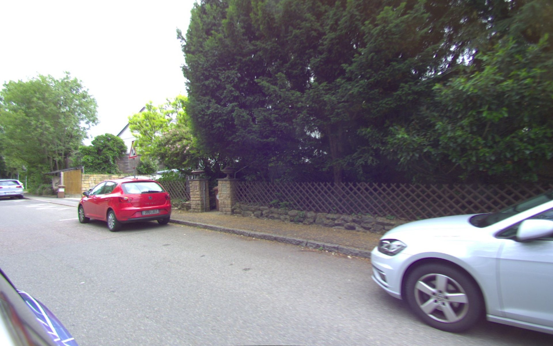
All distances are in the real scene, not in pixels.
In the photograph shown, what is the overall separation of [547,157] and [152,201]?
339 inches

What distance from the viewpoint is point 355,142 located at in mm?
7106

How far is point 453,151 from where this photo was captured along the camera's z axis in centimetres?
529

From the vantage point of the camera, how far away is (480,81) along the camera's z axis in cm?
453

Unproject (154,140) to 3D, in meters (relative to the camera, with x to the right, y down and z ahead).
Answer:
(-5.34, -1.38, 13.06)

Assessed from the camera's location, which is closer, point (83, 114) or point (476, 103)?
point (476, 103)

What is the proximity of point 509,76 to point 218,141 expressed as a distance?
22.5 feet

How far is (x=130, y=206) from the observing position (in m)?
7.73

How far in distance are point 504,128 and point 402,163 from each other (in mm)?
2020

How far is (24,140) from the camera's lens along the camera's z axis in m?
26.4

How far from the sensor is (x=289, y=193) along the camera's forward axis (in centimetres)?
804

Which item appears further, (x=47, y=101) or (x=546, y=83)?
(x=47, y=101)

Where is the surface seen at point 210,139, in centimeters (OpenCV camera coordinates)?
(-186, -94, 861)

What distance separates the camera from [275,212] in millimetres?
8447

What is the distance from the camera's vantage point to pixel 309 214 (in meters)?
7.62

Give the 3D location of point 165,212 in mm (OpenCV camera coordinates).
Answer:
(-3133, 1151, 8406)

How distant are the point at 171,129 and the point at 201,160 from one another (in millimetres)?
2120

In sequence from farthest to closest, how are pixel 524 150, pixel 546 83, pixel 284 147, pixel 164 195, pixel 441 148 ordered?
pixel 164 195 > pixel 284 147 > pixel 441 148 > pixel 524 150 > pixel 546 83

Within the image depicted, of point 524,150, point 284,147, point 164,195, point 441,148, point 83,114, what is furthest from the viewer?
point 83,114

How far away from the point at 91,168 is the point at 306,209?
866 inches

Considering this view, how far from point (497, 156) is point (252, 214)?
6213 mm

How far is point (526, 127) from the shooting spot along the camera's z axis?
14.8 ft

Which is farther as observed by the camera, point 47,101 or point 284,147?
point 47,101
